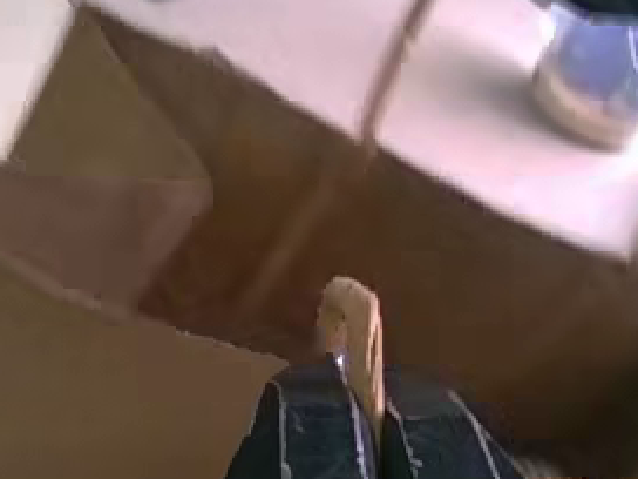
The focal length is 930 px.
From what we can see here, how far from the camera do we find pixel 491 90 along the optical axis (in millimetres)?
635

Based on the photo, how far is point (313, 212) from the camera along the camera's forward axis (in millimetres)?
219

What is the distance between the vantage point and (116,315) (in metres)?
0.11

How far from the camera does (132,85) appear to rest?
17.4 centimetres

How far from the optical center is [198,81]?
0.608ft

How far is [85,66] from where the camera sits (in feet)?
0.56

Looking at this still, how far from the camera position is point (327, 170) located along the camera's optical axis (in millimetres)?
211

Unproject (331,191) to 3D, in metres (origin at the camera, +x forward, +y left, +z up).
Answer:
(0.216, -0.003, 0.011)

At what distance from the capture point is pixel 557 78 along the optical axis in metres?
0.63

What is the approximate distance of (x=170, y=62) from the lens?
0.18m
